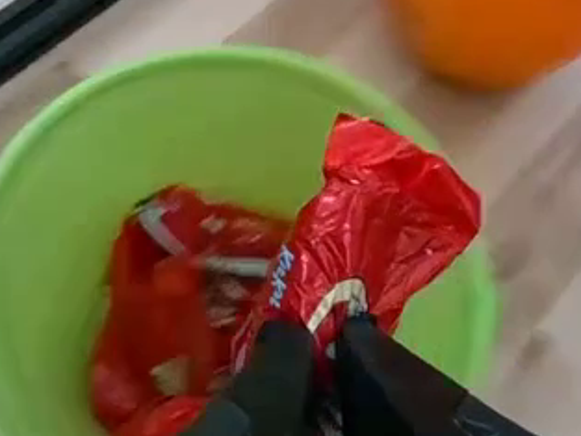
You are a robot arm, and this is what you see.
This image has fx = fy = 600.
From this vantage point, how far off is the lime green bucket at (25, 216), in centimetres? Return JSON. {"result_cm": 17.7}
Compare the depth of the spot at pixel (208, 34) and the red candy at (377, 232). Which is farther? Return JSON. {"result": "spot at pixel (208, 34)"}
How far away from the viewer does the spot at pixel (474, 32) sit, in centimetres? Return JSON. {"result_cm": 27.8}
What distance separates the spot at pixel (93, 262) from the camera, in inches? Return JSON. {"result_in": 9.2}
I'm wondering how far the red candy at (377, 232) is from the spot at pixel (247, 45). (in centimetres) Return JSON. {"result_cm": 22.9}
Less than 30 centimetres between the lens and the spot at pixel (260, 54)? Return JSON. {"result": true}
